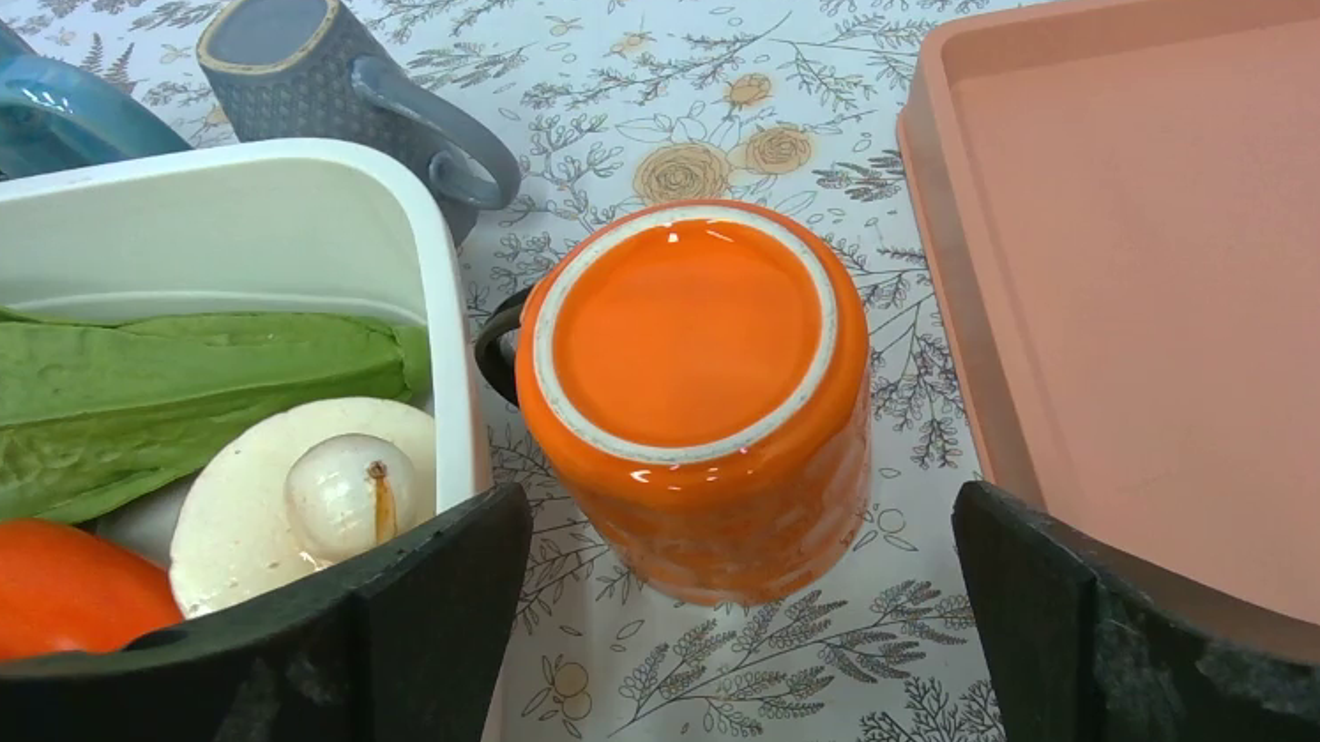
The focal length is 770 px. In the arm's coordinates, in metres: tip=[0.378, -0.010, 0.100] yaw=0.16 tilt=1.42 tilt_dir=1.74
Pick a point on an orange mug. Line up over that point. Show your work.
Orange mug: pixel (682, 378)
Spot straight below the gripper: (777, 622)
Offset right in the image: about -0.013 m
Offset up in the image: about 0.031 m
Image right, in the arm's axes = (cos(yaw), sin(yaw)) = (cos(0.16), sin(0.16)) = (0.987, 0.159)
Image up, in the arm's axes = (-sin(yaw), cos(yaw)) = (-0.159, 0.987)
Move = offset right * image right + offset up * image up = -0.013 * (0.987, 0.159) + 0.031 * (-0.159, 0.987) = (-0.018, 0.029) m
Goal = tip + move = (0.378, -0.010) + (-0.018, 0.029) = (0.360, 0.019) m
Length of the move = sqrt((-0.018)^2 + 0.029^2) = 0.034 m
Lined up already (within 0.02 m)? 0.034 >= 0.02, so no
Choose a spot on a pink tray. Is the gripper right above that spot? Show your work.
Pink tray: pixel (1197, 142)
Spot straight below the gripper: (777, 622)
Offset right in the image: about 0.157 m
Offset up in the image: about 0.159 m
Image right, in the arm's axes = (cos(yaw), sin(yaw)) = (cos(0.16), sin(0.16)) = (0.987, 0.159)
Image up, in the arm's axes = (-sin(yaw), cos(yaw)) = (-0.159, 0.987)
Move = offset right * image right + offset up * image up = 0.157 * (0.987, 0.159) + 0.159 * (-0.159, 0.987) = (0.130, 0.182) m
Goal = tip + move = (0.378, -0.010) + (0.130, 0.182) = (0.508, 0.172) m
Length of the move = sqrt(0.130^2 + 0.182^2) = 0.224 m
Lined up (within 0.02 m)? 0.224 >= 0.02, so no
